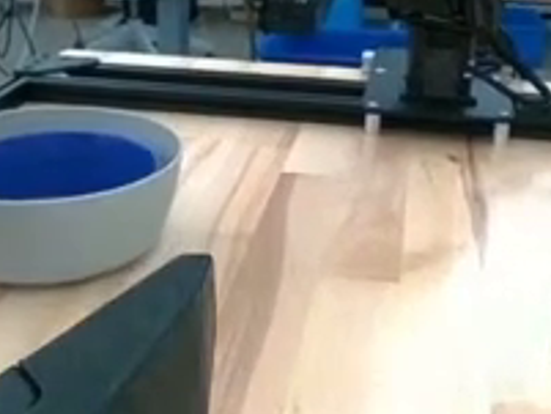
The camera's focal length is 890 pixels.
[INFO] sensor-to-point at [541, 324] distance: 47 centimetres
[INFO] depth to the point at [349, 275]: 52 centimetres
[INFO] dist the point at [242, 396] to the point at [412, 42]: 42 centimetres
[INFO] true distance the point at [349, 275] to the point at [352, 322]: 5 centimetres
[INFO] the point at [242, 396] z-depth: 41 centimetres
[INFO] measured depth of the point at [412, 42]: 74 centimetres
